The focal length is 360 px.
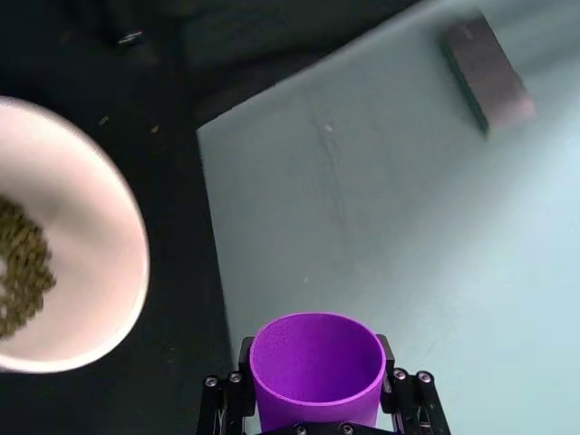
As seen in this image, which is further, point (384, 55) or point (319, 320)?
point (384, 55)

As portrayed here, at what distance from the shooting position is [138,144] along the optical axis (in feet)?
1.315

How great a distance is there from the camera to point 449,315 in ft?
2.129

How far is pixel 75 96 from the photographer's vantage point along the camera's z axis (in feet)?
1.111

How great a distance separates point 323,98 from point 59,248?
0.727 m

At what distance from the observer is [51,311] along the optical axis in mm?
207

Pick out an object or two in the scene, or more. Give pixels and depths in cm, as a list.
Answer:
- cup (317, 366): 16.4 cm

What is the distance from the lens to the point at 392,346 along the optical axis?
2.187 feet

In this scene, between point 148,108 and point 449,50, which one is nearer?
point 148,108

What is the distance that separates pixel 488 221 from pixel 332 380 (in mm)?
621

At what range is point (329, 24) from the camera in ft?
2.563

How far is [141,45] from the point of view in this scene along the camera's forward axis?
10.58 inches

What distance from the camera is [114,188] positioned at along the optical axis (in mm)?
228

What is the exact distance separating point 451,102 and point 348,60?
0.868 ft

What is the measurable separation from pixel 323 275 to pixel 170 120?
429 millimetres

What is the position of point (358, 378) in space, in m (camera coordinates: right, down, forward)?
(0.030, 0.070, 0.156)

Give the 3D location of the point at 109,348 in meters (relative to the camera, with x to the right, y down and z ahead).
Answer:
(-0.094, 0.068, 0.186)

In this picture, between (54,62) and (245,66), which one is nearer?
(54,62)
